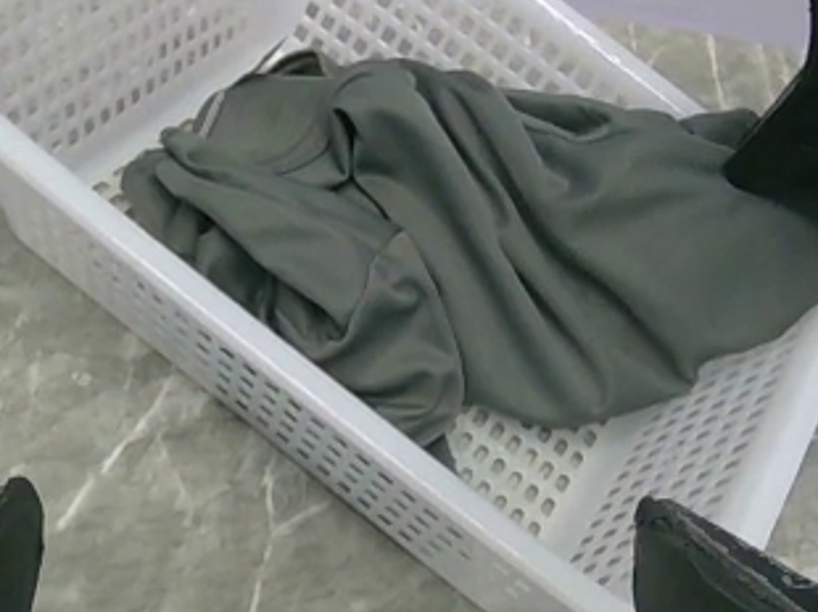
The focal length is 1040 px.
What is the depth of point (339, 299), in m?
0.399
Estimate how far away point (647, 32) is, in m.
0.695
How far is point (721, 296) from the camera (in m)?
0.442
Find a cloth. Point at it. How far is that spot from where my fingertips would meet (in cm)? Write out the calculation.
Where the fingertips would meet: at (332, 517), depth ≈ 14.9 cm
Cloth: at (539, 257), depth ≈ 45.5 cm
Forward = object depth - fingertip depth = 45.5 - 14.9 = 30.6 cm
Right of the fingertips ≈ 7.9 cm
Down from the fingertips ≈ -7.8 cm
Distance = √(forward² + right² + down²) = √(30.6² + 7.9² + (-7.8)²) = 32.6 cm
